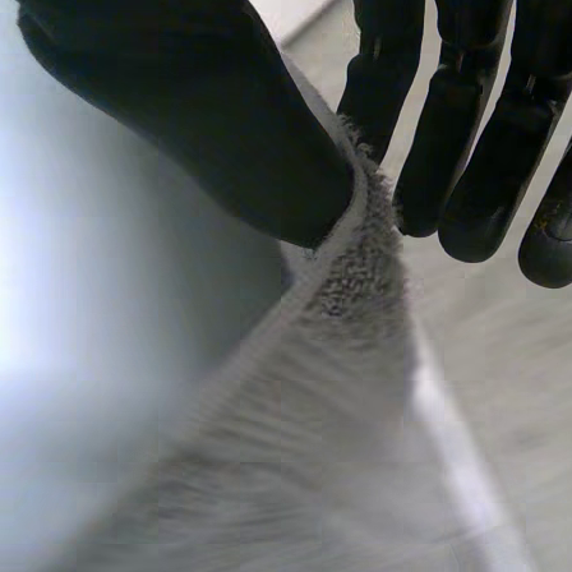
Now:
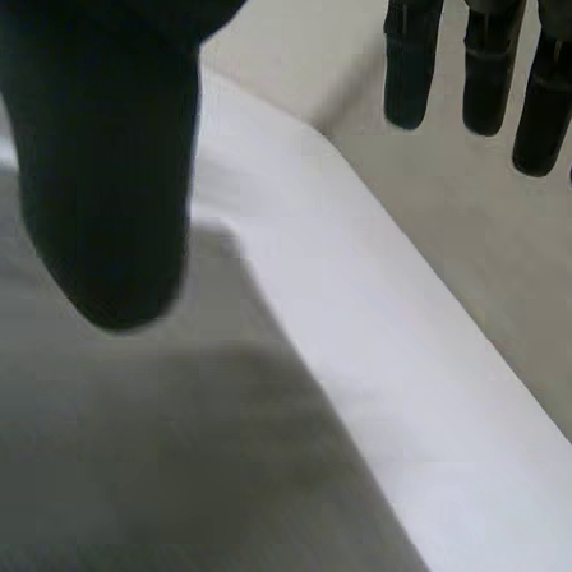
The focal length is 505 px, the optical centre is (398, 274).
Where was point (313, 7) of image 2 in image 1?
out of view
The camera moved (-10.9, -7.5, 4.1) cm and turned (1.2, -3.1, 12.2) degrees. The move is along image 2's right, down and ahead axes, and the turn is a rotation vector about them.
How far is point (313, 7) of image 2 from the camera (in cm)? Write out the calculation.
Match in image 1: out of view, so can't triangulate
Depth by eye ≈ 72.7 cm
